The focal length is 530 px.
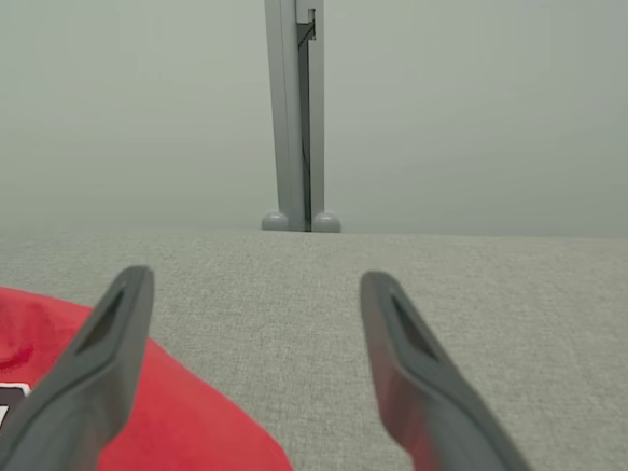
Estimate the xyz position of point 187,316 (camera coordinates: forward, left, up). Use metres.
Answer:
(0.315, 0.077, -0.049)

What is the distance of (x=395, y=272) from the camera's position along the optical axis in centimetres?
36.5

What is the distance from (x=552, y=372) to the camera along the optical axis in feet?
0.894

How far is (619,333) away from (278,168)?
0.477 m

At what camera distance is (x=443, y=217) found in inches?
27.84

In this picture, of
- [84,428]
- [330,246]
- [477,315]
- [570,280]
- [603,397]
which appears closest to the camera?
[84,428]

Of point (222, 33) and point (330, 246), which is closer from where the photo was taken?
point (330, 246)

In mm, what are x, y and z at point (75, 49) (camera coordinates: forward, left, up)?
(650, 303, 238)

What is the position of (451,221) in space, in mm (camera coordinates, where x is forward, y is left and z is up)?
(708, -177, 18)

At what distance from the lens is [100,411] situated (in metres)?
0.074

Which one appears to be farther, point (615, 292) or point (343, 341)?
point (615, 292)

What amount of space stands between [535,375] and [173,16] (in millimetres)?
556

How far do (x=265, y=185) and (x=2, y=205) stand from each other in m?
0.422

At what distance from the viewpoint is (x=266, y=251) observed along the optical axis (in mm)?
400

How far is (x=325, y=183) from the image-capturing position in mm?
705

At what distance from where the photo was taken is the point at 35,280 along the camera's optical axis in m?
0.359

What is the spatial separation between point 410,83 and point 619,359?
0.427 meters

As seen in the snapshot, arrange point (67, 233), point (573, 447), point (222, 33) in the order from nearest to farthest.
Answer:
point (573, 447), point (67, 233), point (222, 33)

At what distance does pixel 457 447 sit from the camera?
7.2cm

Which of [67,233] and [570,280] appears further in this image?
[67,233]

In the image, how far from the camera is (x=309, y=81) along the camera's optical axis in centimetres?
65.9

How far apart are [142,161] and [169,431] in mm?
575

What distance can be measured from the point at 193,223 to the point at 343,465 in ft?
1.896
